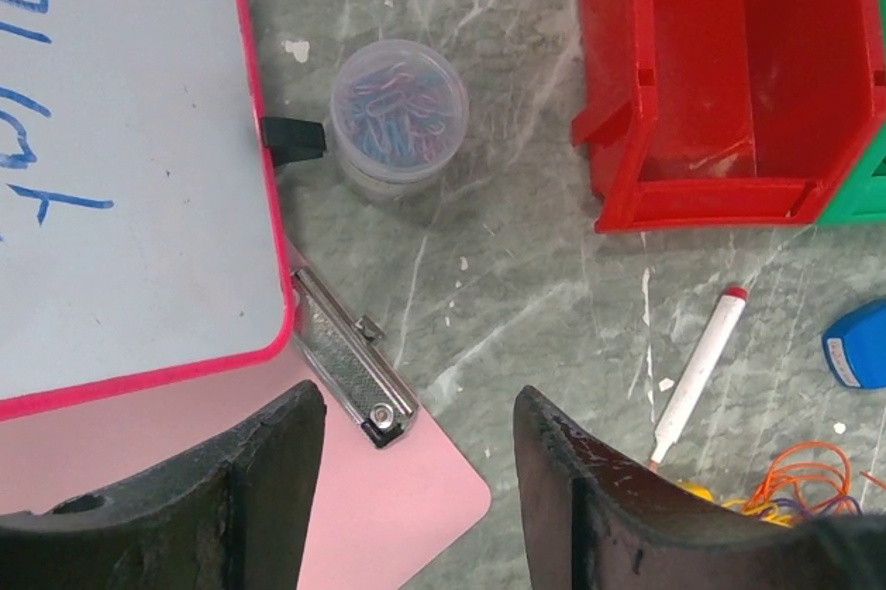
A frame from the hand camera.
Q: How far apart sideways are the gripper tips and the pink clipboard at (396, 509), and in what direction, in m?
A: 0.017m to the left
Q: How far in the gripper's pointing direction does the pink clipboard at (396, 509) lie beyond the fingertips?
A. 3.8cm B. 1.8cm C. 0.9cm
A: A
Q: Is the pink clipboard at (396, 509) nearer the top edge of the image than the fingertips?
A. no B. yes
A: A
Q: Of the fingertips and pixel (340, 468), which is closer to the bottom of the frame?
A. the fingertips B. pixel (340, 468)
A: B
